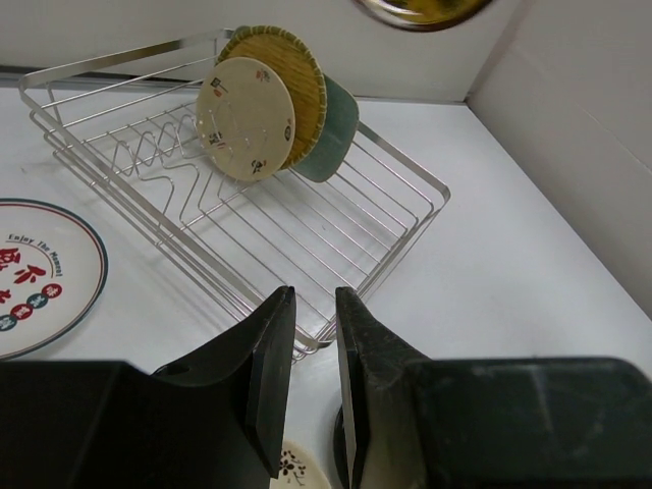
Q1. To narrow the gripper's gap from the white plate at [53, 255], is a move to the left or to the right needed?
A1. left

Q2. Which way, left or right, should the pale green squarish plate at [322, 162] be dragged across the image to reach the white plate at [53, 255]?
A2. left

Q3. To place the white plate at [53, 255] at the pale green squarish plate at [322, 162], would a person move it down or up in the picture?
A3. up

